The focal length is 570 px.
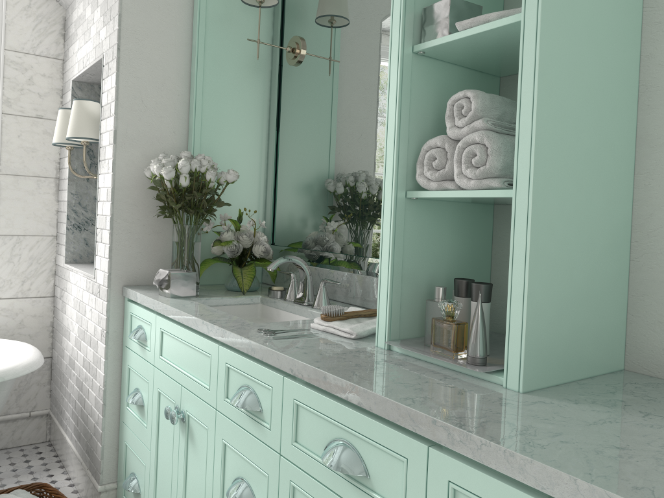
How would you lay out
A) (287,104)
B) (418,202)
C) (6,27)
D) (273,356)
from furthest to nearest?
1. (6,27)
2. (287,104)
3. (418,202)
4. (273,356)

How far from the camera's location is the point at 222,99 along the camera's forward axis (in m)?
2.91

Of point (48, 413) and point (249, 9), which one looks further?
point (48, 413)

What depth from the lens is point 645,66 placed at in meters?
1.50

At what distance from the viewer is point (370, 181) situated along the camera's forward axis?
7.83 feet

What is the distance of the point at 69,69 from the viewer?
350 cm

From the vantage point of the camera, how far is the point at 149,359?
2.40m

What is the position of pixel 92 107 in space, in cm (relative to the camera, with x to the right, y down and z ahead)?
(-122, -60, 291)

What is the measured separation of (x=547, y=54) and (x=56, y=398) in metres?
3.43

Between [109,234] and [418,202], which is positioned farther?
[109,234]

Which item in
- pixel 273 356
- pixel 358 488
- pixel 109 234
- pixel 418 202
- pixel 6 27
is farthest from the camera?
pixel 6 27

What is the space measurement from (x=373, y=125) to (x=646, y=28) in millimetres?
1100

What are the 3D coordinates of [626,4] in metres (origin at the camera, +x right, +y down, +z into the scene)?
(0.75, -0.56, 1.46)

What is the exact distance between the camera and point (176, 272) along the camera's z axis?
249cm

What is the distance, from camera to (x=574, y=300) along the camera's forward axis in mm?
1372

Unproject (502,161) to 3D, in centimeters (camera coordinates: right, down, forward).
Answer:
(42, -16, 141)

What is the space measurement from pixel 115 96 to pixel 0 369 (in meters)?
1.35

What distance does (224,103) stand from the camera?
2915mm

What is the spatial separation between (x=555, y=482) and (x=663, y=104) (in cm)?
104

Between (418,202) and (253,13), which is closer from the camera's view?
(418,202)

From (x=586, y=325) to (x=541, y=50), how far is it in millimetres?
666

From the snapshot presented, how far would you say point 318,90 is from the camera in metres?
2.72

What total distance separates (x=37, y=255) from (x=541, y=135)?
329 centimetres
